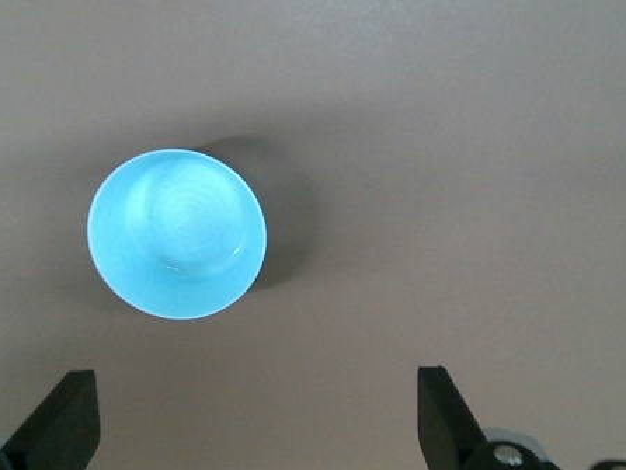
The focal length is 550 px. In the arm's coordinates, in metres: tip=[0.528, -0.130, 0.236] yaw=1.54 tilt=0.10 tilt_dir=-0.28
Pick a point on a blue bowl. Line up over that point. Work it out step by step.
Blue bowl: at (176, 222)
Going straight down, the gripper lands at: (284, 191)
Offset right in the picture ≈ -0.080 m
Offset up in the picture ≈ -0.020 m
Picture right, in the arm's axes = (cos(yaw), sin(yaw)) = (cos(1.54), sin(1.54)) = (0.031, 1.000)
Picture up, in the arm's axes = (-sin(yaw), cos(yaw)) = (-1.000, 0.031)
Move = offset right × picture right + offset up × picture up = -0.080 × (0.031, 1.000) + (-0.020) × (-1.000, 0.031) = (0.018, -0.081) m
Goal = tip + move = (0.528, -0.130) + (0.018, -0.081) = (0.546, -0.211) m
Length of the move = √(0.018² + (-0.081)²) = 0.083 m
Lined up before moving (within 0.02 m)? 0.083 ≥ 0.02, so no
